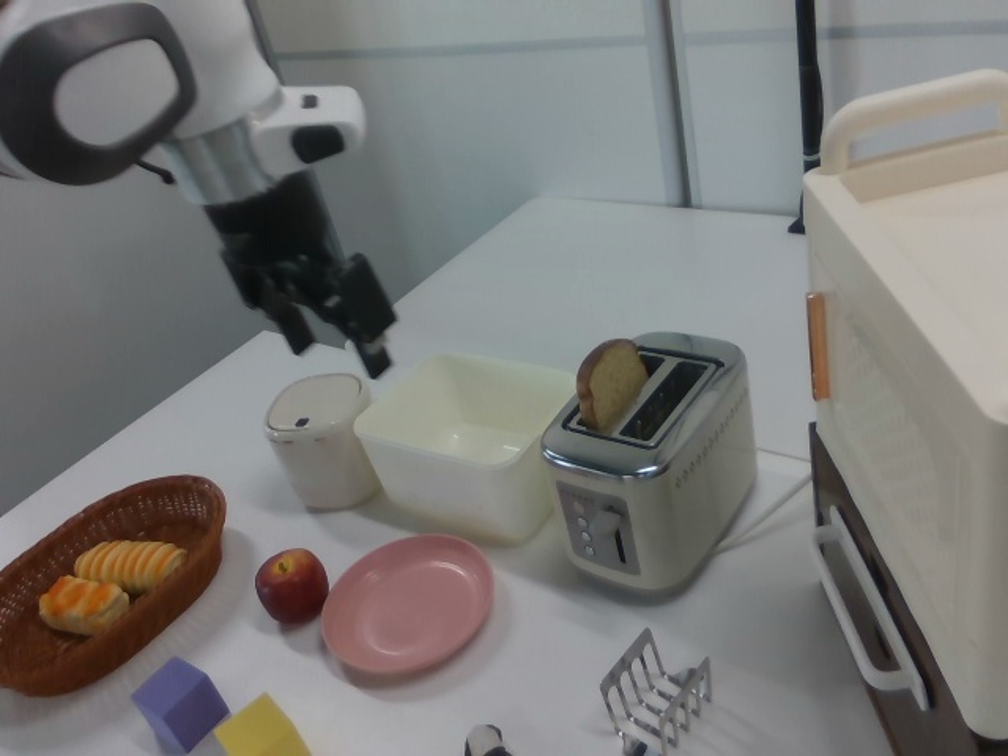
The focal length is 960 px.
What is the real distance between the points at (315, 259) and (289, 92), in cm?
11.2
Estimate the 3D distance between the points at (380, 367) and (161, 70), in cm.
26.1
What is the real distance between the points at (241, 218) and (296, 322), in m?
0.149
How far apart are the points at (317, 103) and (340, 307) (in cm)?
14.4
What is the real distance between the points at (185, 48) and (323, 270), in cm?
17.3
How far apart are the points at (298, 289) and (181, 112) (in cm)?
15.9
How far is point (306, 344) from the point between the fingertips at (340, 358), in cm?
4.3
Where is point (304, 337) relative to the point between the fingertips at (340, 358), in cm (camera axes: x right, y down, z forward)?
-3.3, -1.7, 2.3
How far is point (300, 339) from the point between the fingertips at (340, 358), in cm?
4.4
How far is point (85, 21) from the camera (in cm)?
50.9
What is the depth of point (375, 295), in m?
0.670
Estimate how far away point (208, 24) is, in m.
0.559
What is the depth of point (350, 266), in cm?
65.3
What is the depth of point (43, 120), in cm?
50.0
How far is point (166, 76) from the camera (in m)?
0.535
